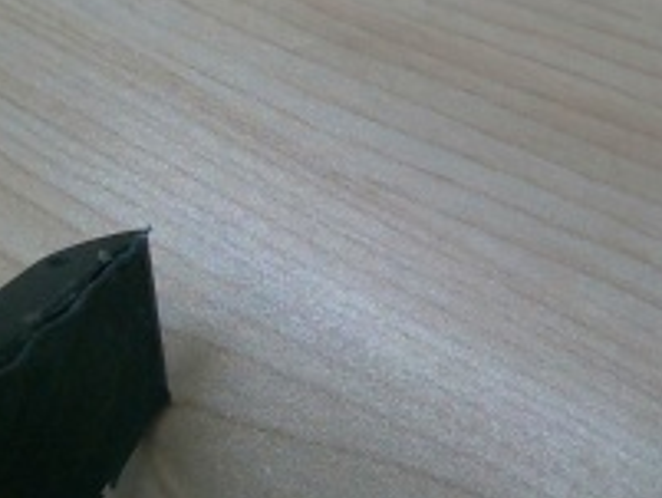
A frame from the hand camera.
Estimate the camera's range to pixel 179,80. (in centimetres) 13.2 centimetres.
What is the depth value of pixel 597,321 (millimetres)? 105 millimetres.
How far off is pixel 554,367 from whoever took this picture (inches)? 4.1 inches.
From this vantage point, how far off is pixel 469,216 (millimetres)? 115 millimetres.
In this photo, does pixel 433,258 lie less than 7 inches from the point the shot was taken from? Yes.
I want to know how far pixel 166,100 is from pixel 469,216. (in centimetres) 5.7 centimetres.
